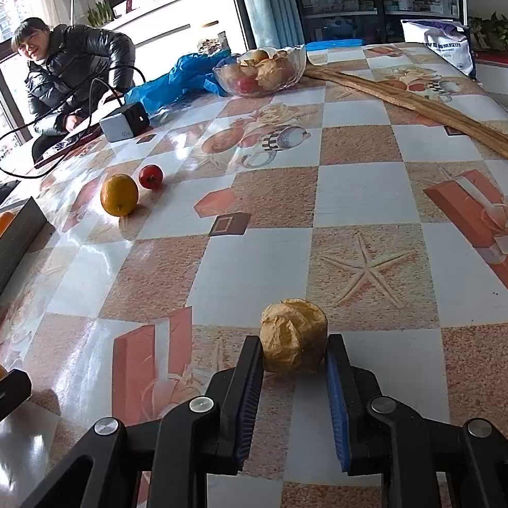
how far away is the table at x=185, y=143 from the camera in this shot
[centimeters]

About 30.1 cm.

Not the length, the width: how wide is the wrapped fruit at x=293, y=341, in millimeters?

24 mm, roughly.

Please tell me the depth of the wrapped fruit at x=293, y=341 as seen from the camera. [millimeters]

It's 103 mm away.

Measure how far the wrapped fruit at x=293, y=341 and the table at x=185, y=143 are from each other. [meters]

About 0.274 m.

